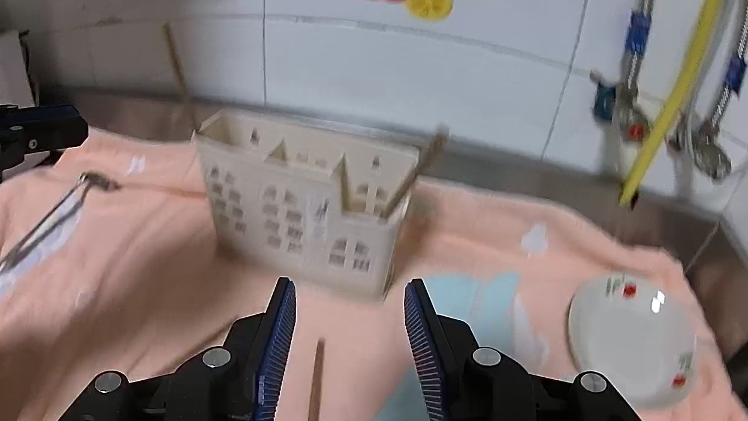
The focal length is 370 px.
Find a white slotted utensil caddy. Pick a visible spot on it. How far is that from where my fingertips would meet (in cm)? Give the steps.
Where the fingertips would meet: at (349, 298), depth ≈ 12.9 cm
White slotted utensil caddy: at (300, 209), depth ≈ 30.1 cm
Ahead = object depth - fingertip depth = 30.1 - 12.9 = 17.2 cm
Right of the fingertips ≈ -3.9 cm
Down from the fingertips ≈ -2.6 cm
Distance = sqrt(ahead^2 + right^2 + down^2) = sqrt(17.2^2 + (-3.9)^2 + (-2.6)^2) = 17.8 cm
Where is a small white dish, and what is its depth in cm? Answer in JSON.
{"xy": [636, 340], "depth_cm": 29.2}
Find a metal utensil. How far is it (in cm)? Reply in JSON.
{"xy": [58, 203], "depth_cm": 38.9}
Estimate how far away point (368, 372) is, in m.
0.293
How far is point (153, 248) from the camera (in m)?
0.380
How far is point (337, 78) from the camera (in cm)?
39.1
